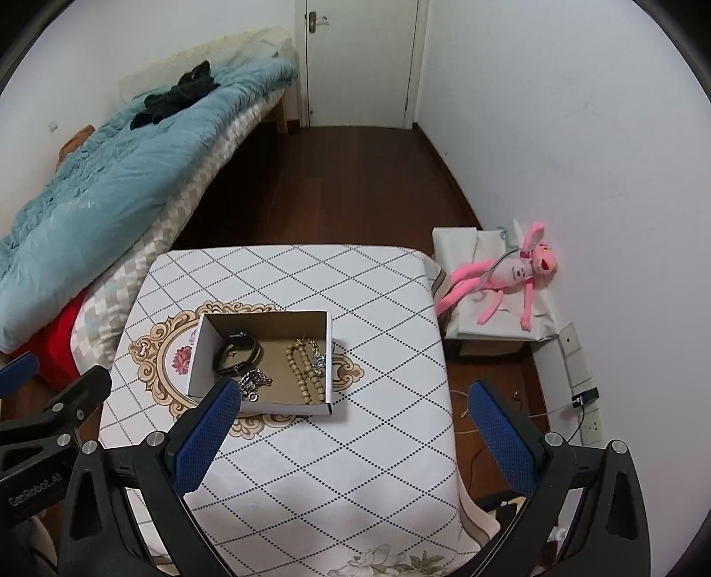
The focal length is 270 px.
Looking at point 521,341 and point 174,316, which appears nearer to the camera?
point 174,316

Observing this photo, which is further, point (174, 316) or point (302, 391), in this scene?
point (174, 316)

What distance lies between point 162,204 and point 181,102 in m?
0.96

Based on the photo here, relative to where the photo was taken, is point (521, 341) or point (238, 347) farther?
point (521, 341)

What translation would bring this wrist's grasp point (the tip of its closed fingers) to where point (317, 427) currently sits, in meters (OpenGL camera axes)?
(-0.048, -0.127, -0.200)

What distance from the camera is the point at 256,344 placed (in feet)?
1.21

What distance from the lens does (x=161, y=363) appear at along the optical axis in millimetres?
360

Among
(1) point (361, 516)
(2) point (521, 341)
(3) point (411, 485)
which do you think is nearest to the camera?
(1) point (361, 516)

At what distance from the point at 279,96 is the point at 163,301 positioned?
1.57m

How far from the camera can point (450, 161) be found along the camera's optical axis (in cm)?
138.6

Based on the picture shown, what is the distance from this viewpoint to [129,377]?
0.34 metres

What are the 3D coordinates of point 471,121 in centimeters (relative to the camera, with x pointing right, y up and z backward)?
(57.8, 88.2, -103.4)

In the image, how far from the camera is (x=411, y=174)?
1513 mm

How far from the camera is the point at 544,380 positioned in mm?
694

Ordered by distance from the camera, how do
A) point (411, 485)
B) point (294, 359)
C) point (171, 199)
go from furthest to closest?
1. point (171, 199)
2. point (294, 359)
3. point (411, 485)

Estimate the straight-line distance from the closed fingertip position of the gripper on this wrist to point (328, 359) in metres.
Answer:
0.18

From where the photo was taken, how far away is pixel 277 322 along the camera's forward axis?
0.36 meters

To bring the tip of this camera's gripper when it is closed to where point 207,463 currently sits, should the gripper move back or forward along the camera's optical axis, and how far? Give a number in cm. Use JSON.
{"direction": "back", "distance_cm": 5.7}

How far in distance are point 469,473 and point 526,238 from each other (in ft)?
2.40

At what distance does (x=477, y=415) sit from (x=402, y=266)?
40.6 centimetres

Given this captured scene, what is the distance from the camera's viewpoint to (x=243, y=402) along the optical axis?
28.0 cm

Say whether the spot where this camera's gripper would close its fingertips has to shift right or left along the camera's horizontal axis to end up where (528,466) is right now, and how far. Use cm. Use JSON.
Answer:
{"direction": "right", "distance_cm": 5.1}

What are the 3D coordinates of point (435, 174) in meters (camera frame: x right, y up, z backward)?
(0.518, 0.804, -1.538)

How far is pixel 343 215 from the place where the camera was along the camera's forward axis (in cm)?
125.4

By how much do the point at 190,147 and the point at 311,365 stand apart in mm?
721

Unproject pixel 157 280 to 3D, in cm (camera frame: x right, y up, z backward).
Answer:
(-39.5, 4.3, -45.2)

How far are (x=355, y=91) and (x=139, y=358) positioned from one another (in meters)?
2.21
